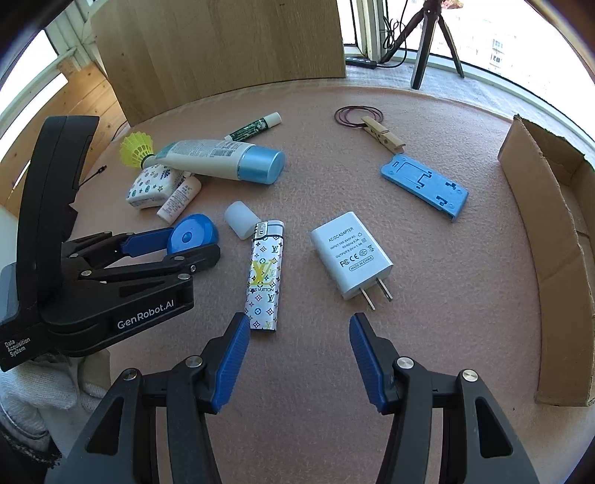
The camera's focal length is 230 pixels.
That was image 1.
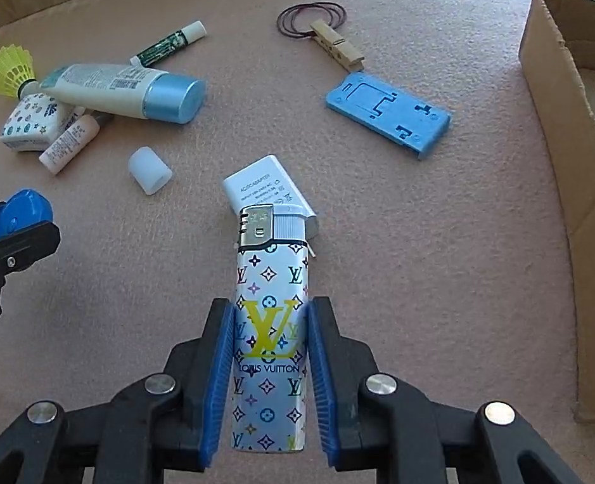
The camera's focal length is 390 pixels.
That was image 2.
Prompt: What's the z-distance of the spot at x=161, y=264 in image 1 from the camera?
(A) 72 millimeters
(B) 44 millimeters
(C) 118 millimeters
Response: C

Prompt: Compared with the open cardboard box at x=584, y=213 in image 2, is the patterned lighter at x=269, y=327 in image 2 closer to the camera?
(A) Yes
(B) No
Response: A

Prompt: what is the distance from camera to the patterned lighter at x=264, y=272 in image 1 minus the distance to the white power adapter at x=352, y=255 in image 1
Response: 20 millimeters

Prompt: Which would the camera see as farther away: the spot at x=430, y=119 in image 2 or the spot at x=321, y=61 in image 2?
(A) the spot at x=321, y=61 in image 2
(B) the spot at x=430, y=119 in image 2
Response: A

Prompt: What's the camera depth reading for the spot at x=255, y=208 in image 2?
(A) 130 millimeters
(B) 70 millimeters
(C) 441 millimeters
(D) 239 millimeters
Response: A

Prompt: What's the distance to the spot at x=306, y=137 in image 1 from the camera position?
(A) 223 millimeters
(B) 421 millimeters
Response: A

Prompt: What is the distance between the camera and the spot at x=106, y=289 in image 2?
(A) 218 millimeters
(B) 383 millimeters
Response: A

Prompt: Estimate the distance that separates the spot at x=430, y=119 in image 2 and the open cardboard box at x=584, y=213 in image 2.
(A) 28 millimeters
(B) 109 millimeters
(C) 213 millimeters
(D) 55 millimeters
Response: B

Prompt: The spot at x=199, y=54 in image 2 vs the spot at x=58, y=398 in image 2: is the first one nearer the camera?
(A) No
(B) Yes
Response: A

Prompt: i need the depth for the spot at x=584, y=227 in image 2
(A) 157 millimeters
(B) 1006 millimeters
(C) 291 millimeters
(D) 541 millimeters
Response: A

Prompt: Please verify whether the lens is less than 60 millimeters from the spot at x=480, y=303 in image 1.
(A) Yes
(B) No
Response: B

